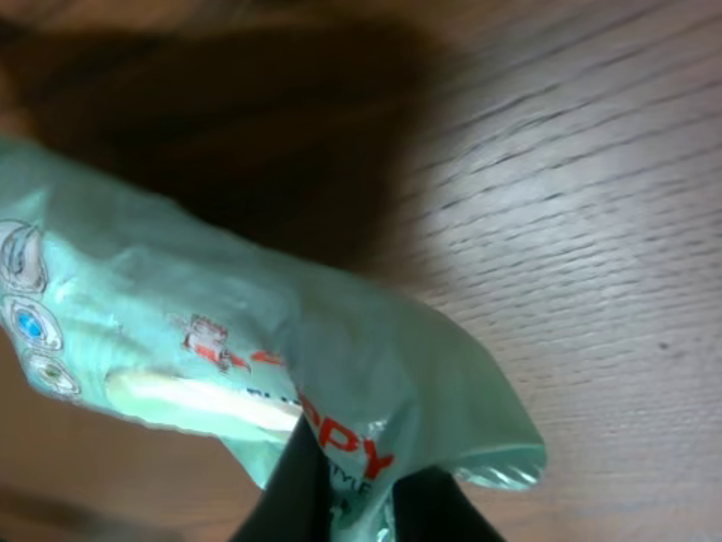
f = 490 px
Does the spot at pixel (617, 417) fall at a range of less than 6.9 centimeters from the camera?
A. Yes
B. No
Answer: B.
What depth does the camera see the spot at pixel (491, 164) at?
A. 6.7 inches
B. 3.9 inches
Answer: B.
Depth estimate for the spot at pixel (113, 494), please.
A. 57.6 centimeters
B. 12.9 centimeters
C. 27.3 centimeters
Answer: C.
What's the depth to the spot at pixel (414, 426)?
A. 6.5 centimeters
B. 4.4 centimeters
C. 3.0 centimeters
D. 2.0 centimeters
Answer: A.
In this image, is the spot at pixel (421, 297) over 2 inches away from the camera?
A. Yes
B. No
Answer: A.
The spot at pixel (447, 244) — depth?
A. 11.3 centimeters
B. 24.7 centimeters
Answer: A.
